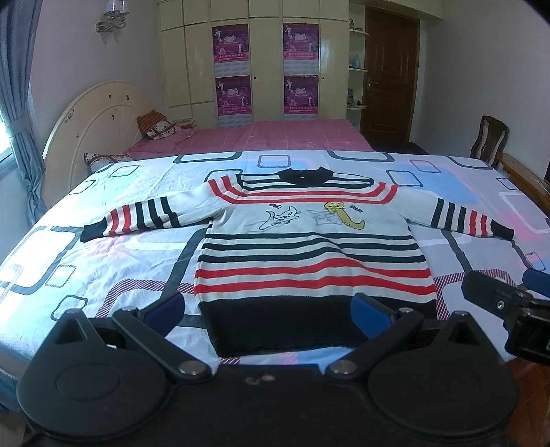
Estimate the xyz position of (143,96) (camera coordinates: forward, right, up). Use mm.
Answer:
(1851, -1136, 1221)

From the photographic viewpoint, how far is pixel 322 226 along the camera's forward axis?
20.31 inches

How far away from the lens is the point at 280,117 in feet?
8.662

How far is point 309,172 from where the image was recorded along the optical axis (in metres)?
0.711

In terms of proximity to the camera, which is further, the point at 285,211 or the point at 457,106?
the point at 457,106

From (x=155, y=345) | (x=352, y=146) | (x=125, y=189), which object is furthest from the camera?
(x=352, y=146)

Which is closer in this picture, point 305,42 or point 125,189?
point 125,189

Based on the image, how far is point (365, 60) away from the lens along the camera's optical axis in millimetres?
2518

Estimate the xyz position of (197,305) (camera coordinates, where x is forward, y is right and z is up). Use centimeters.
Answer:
(36.7, -11.0, -11.2)

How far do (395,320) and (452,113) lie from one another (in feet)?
10.708

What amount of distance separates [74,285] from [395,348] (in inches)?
21.17

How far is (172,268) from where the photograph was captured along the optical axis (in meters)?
0.430

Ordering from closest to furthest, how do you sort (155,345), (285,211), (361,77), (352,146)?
(155,345) < (285,211) < (352,146) < (361,77)

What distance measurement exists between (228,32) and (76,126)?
6.122ft

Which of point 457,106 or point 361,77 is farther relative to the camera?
point 361,77

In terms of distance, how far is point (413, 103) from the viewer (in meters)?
2.841

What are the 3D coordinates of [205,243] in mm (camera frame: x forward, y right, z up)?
(476, -123, -22)

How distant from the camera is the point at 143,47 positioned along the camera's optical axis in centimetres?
172.0

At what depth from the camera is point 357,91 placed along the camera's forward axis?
274.8 cm

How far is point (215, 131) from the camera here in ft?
7.063

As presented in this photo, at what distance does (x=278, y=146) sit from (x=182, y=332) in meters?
1.438

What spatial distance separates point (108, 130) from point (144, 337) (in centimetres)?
187.7

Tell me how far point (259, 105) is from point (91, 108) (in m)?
1.805
